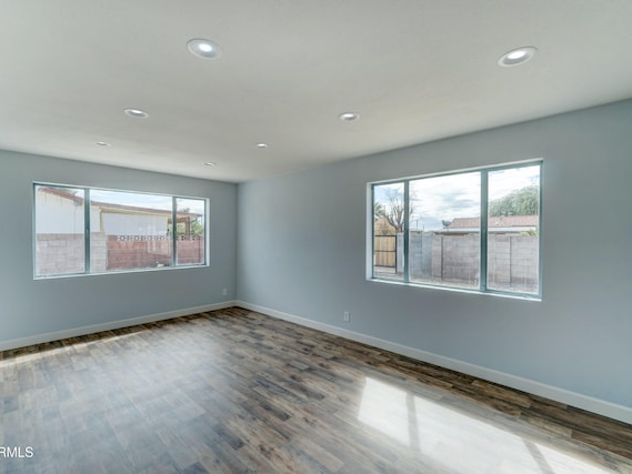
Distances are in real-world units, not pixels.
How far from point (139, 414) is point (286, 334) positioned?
225 centimetres

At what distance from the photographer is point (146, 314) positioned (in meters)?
4.91

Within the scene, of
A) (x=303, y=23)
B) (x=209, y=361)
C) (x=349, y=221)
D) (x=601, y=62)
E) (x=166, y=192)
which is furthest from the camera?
(x=166, y=192)

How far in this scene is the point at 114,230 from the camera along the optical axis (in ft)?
15.4

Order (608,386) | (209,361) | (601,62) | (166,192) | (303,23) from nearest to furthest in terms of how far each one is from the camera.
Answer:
(303,23), (601,62), (608,386), (209,361), (166,192)

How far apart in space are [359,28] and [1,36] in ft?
6.34

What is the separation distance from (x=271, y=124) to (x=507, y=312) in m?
2.97

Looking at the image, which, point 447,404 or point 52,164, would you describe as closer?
point 447,404

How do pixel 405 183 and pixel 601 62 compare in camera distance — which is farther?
pixel 405 183

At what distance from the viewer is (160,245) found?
17.1 ft

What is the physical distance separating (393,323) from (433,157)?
2.10 metres

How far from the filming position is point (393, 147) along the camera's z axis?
3.70 m

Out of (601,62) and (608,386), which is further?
(608,386)

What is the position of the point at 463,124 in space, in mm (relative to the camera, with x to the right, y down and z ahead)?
(1448, -1104, 2954)

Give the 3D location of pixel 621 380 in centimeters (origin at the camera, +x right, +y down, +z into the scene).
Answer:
(246, 116, 246)

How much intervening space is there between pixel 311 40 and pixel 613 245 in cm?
285

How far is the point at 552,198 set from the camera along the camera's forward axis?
109 inches

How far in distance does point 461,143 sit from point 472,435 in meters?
2.74

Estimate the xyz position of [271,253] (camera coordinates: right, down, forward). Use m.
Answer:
(-0.83, 0.31, 5.45)

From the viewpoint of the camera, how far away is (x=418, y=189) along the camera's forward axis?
375cm

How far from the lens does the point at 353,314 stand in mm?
4234

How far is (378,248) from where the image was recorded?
13.5 ft

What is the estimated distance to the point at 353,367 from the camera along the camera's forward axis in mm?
3344
